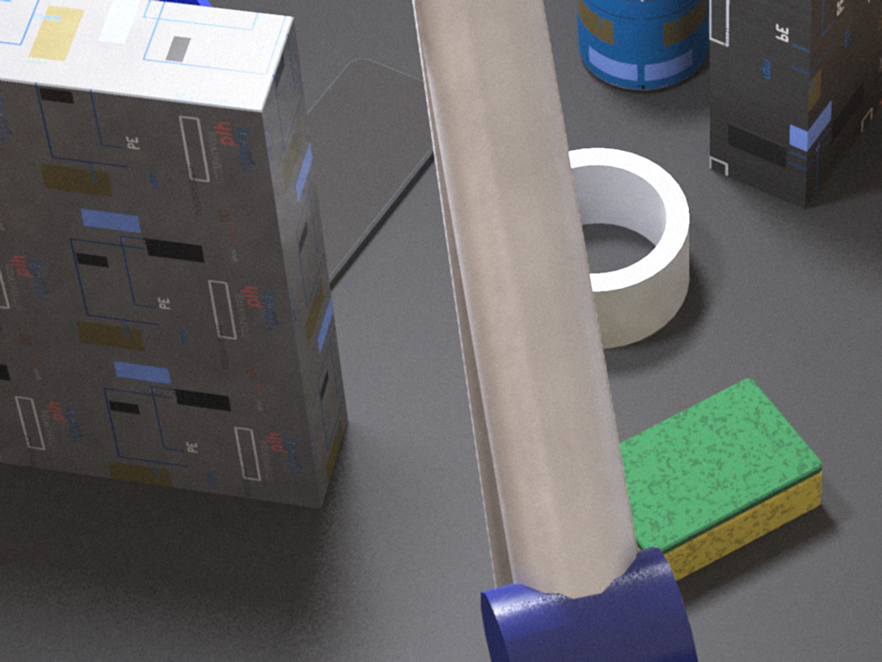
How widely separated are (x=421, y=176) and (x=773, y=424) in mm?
277

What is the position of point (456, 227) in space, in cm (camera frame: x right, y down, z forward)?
(0.5, -3.6, 121.7)

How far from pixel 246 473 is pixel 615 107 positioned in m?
0.327

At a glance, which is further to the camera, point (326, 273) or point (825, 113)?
point (825, 113)

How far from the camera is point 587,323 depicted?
3.955 ft

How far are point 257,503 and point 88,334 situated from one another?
14.2 centimetres

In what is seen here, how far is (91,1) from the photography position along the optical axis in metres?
1.570

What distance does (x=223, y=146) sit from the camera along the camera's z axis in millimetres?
1546

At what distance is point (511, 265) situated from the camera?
1.198 m

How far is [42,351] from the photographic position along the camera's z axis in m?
1.700

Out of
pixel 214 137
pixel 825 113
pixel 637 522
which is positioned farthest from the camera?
pixel 825 113

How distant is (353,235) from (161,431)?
188 millimetres

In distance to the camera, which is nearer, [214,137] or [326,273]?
[214,137]

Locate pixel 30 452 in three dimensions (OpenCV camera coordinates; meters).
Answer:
(-0.212, 0.062, 1.772)

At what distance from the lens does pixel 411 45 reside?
77.01 inches

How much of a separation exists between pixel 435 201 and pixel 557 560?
0.709 meters

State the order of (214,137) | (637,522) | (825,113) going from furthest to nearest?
1. (825,113)
2. (637,522)
3. (214,137)

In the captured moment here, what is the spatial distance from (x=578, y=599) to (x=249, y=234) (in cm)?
44.8

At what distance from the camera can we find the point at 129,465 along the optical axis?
176.1 centimetres

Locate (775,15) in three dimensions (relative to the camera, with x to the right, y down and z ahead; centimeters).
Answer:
(17.2, -16.2, 176.0)

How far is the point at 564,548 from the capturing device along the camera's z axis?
118.9cm

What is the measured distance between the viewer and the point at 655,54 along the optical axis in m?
1.896
